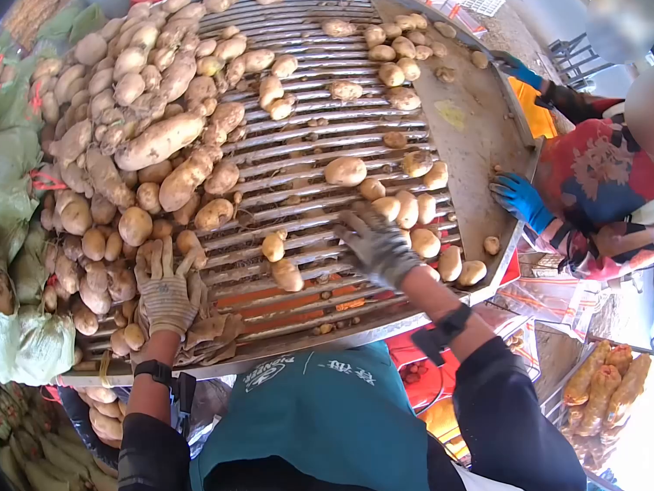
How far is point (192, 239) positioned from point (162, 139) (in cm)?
18.2

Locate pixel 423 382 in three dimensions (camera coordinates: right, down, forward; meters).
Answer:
(0.355, 0.516, 0.859)

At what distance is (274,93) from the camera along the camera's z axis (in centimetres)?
45.5

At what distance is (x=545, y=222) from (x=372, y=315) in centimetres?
46.8

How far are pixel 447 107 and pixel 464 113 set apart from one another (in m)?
0.057

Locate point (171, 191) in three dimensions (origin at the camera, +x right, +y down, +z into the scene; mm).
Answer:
(-244, -85, 362)

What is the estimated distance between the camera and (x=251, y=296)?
47.0 cm

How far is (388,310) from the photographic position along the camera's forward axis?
0.500m

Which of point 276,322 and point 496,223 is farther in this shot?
point 496,223

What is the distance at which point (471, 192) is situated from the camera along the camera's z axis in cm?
55.5

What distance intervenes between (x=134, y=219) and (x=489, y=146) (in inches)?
32.09

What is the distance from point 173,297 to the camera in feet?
1.240

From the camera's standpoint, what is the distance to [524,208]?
19.52 inches

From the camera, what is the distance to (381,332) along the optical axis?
17.64 inches

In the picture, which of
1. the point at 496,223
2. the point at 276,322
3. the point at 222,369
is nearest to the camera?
the point at 222,369

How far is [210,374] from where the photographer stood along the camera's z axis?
0.396 m

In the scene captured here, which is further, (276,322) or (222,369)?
(276,322)

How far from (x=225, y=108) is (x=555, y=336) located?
85.05 inches

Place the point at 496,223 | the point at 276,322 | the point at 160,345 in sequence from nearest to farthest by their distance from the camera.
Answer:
1. the point at 160,345
2. the point at 276,322
3. the point at 496,223

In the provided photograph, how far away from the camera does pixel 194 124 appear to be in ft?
1.213

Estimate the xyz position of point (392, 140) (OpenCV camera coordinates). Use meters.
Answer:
(0.132, -0.217, 0.508)

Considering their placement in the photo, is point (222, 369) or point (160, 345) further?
point (222, 369)

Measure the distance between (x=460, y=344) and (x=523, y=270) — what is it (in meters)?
1.472
